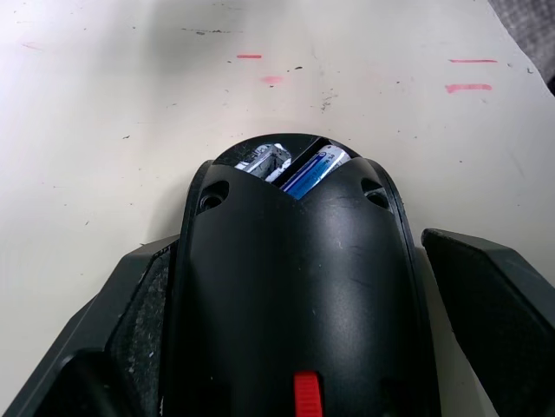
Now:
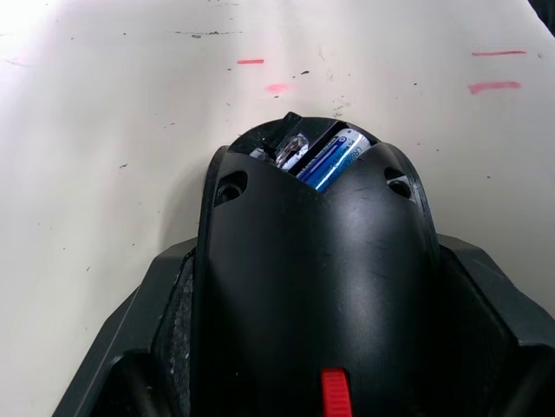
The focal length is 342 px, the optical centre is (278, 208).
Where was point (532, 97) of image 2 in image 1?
[502, 98]
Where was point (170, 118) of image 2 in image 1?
[172, 100]
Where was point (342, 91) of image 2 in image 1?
[331, 85]
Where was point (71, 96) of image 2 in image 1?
[81, 77]
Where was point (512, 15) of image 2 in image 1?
[487, 30]
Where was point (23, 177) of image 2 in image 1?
[32, 144]
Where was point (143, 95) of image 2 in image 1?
[148, 80]
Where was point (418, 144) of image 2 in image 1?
[398, 132]
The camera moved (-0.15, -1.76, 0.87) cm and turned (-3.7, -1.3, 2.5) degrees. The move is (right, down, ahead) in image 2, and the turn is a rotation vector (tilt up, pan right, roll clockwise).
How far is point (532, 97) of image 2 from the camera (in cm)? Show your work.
In image 1: (502, 98)
Lens distortion: too large to triangulate
Estimated depth ~ 13.1 cm
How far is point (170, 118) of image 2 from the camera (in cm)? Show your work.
In image 1: (172, 100)
Lens distortion: small
Corrected for the turn = (172, 100) rotated by (3.7, 1.3, -2.5) degrees = (173, 81)
Shift in y = 81 - 118 = -37 px
Pixels from centre = 81 - 208 = -127 px
Depth = (focal length * move down - pixels from centre * move ahead) / shift = (342 * (-1.76) - (-127) * 0.87) / (-37) = (-601.92 - (-110.49)) / (-37) = -491.43 / (-37) = 13.3 cm
